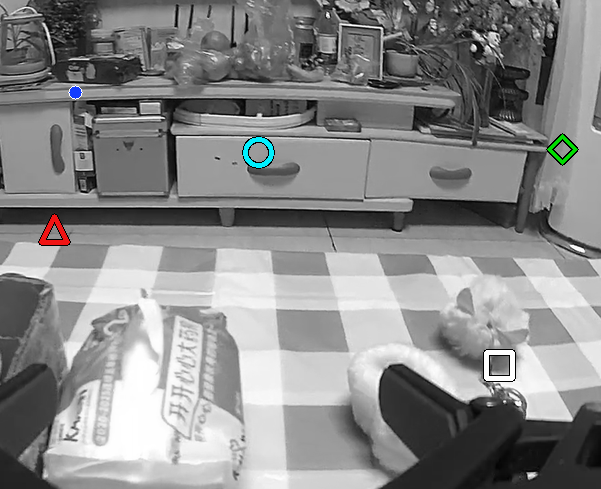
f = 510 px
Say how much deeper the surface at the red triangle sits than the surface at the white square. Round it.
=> 1.0 meters.
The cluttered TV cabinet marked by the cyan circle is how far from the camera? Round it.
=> 1.3 meters.
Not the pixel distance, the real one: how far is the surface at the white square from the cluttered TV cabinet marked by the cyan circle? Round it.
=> 1.0 meters.
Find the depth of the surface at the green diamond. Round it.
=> 1.4 meters.
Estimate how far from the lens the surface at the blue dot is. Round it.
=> 1.2 meters.
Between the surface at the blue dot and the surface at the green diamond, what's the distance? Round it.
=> 1.4 meters.
